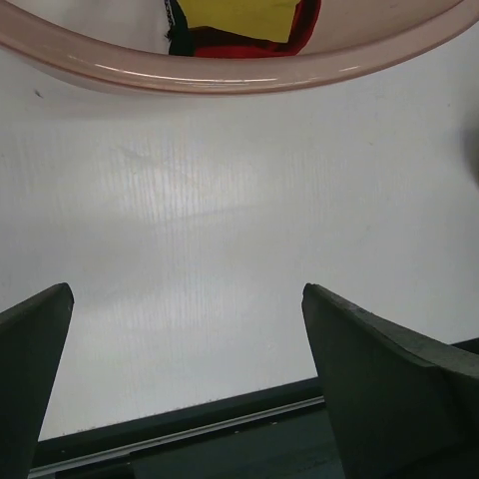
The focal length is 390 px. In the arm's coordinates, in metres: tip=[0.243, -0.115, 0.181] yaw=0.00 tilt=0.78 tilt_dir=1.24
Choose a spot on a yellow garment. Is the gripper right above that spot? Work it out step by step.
Yellow garment: pixel (254, 19)
Spot straight below the gripper: (123, 236)
Error right in the image ≈ 0.072 m
Error up in the image ≈ 0.138 m
Image right, in the arm's axes = (cos(yaw), sin(yaw)) = (cos(0.00), sin(0.00)) = (1.000, 0.000)
Image up, in the arm's axes = (-sin(yaw), cos(yaw)) = (0.000, 1.000)
Move = error right · image right + error up · image up = 0.072 · (1.000, 0.000) + 0.138 · (0.000, 1.000) = (0.072, 0.138) m
New position = tip + move = (0.243, -0.115) + (0.072, 0.138) = (0.315, 0.023) m
Length of the move = √(0.072² + 0.138²) = 0.156 m
Lined up (within 0.02 m)? 0.156 ≥ 0.02, so no
